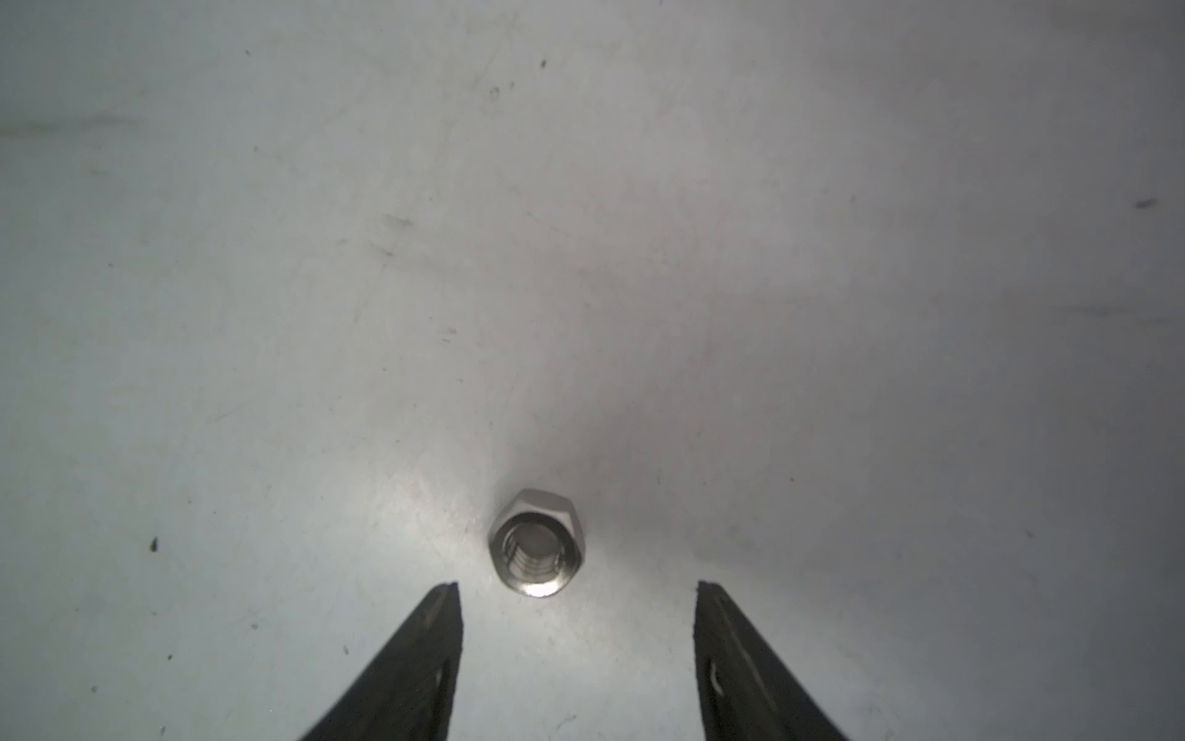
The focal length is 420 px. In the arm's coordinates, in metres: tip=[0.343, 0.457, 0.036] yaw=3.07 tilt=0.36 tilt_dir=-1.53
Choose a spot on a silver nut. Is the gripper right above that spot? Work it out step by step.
Silver nut: pixel (536, 545)
Spot straight below the gripper: (587, 574)
Error right in the image ≈ -0.013 m
Error up in the image ≈ 0.008 m
Image right, in the arm's axes = (cos(yaw), sin(yaw)) = (cos(3.07), sin(3.07)) = (-0.997, 0.072)
Image up, in the arm's axes = (-sin(yaw), cos(yaw)) = (-0.072, -0.997)
Move = error right × image right + error up × image up = -0.013 × (-0.997, 0.072) + 0.008 × (-0.072, -0.997) = (0.012, -0.009) m
Goal = tip + move = (0.343, 0.457) + (0.012, -0.009) = (0.355, 0.448) m
Distance to move = √(0.012² + (-0.009)²) = 0.015 m
Lined up (within 0.02 m)? 0.015 < 0.02, so yes
